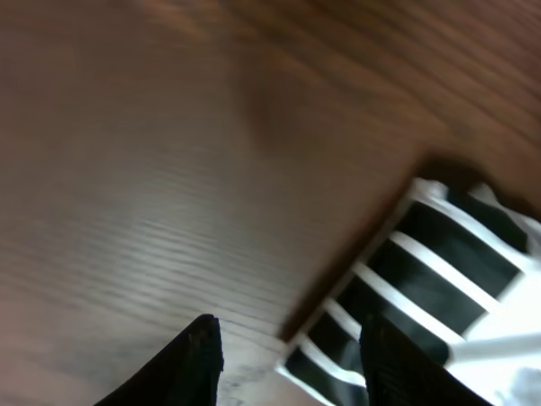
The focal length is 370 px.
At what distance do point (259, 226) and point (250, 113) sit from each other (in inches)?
2.76

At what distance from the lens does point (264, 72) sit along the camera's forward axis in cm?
21.7

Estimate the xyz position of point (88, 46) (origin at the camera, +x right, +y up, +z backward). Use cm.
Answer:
(-10.0, 8.6, -20.6)

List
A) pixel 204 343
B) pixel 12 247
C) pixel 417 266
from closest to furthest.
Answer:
pixel 204 343 → pixel 417 266 → pixel 12 247

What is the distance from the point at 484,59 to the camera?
0.744 ft

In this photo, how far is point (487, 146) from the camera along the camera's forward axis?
9.42 inches

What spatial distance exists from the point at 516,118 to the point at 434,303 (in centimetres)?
14.0

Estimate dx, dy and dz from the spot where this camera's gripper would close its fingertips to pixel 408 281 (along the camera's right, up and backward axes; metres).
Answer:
(0.075, -0.011, -0.111)

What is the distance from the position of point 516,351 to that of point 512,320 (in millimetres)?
19

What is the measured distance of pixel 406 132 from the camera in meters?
0.232

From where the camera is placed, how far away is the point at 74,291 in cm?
23.4

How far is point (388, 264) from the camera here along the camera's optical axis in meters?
0.212

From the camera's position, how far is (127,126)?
0.216m

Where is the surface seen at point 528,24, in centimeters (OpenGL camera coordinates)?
(16.7, 11.6, -22.5)

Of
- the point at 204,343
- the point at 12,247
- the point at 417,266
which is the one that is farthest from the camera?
the point at 12,247

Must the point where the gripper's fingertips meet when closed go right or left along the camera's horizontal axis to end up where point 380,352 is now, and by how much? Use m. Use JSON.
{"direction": "right", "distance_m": 0.018}

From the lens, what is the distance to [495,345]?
0.204 meters

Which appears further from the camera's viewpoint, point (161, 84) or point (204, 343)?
point (161, 84)

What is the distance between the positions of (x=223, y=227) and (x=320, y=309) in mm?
88

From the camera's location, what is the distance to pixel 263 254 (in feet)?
0.786

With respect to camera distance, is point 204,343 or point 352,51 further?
point 352,51

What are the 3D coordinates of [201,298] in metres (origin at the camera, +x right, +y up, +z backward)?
(-0.045, -0.062, -0.242)

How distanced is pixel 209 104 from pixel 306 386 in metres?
0.182

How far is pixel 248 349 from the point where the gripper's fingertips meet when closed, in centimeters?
17.2

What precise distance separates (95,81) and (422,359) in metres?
0.214

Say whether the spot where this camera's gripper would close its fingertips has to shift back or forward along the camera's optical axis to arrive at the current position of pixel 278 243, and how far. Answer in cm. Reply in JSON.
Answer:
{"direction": "forward", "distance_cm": 14.4}

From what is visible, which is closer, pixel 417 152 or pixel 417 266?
pixel 417 266
